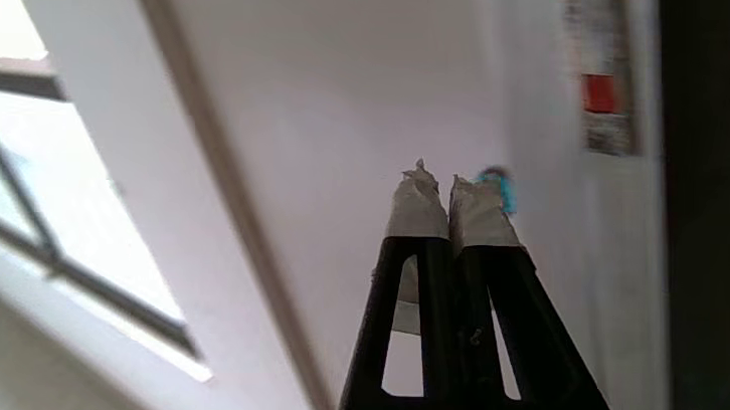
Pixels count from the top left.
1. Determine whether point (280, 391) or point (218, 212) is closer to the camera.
Point (218, 212) is nearer the lens.
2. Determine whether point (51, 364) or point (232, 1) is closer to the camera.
Point (232, 1) is nearer the lens.
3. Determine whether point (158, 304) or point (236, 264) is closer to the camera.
Point (236, 264) is nearer the lens.
